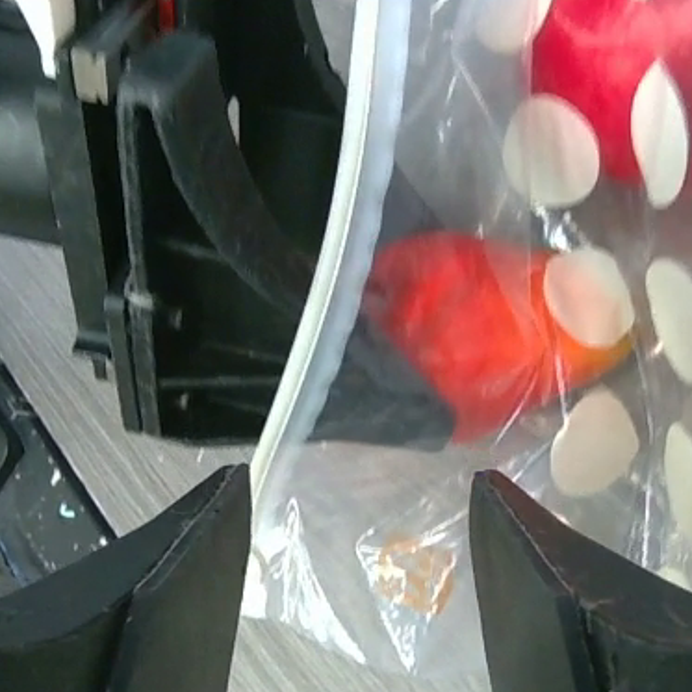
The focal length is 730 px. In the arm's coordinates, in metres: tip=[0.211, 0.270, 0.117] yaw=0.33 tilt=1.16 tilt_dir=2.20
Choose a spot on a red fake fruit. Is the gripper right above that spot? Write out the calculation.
Red fake fruit: at (459, 303)
Going straight down, the gripper lands at: (543, 504)
Gap right in the picture ≈ 0.003 m
Gap up in the picture ≈ 0.049 m
Picture right, in the arm's axes = (cos(yaw), sin(yaw)) = (cos(0.33), sin(0.33)) = (0.946, 0.324)
Picture up, in the arm's axes = (-sin(yaw), cos(yaw)) = (-0.324, 0.946)
Move = gap right × picture right + gap up × picture up = 0.003 × (0.946, 0.324) + 0.049 × (-0.324, 0.946) = (-0.013, 0.047) m
New position = tip + move = (0.211, 0.270) + (-0.013, 0.047) = (0.198, 0.317) m
Length of the move = √((-0.013)² + 0.047²) = 0.049 m
Lined up (within 0.02 m)? 0.049 ≥ 0.02, so no
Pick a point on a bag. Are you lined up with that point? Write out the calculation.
Bag: at (557, 89)
Going straight down, the gripper lands at: (543, 504)
Gap right in the picture ≈ 0.036 m
Gap up in the picture ≈ 0.095 m
Picture right, in the arm's axes = (cos(yaw), sin(yaw)) = (cos(0.33), sin(0.33)) = (0.946, 0.324)
Picture up, in the arm's axes = (-sin(yaw), cos(yaw)) = (-0.324, 0.946)
Move = gap right × picture right + gap up × picture up = 0.036 × (0.946, 0.324) + 0.095 × (-0.324, 0.946) = (0.003, 0.102) m
New position = tip + move = (0.211, 0.270) + (0.003, 0.102) = (0.214, 0.372) m
Length of the move = √(0.003² + 0.102²) = 0.102 m
Lined up (within 0.02 m)? 0.102 ≥ 0.02, so no
